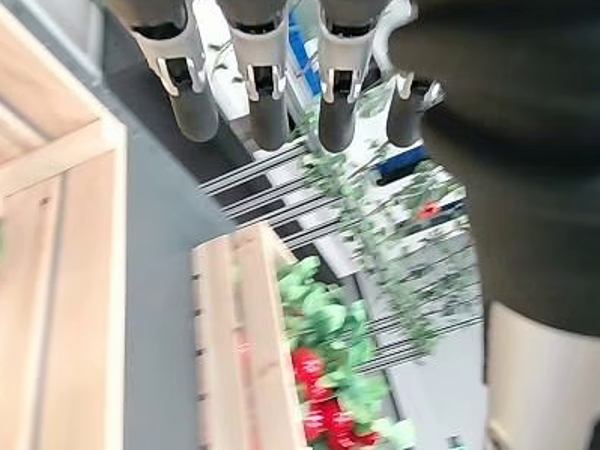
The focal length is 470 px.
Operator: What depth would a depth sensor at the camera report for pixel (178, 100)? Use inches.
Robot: 6
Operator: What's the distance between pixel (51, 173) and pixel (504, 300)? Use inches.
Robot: 18
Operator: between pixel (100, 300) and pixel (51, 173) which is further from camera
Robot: pixel (51, 173)
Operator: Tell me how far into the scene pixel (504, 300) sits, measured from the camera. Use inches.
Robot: 3
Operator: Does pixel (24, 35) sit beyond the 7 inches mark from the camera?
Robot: yep
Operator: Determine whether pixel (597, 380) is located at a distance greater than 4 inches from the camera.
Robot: nope
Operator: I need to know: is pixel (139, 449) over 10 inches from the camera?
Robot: yep
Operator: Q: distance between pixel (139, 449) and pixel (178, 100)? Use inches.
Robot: 19
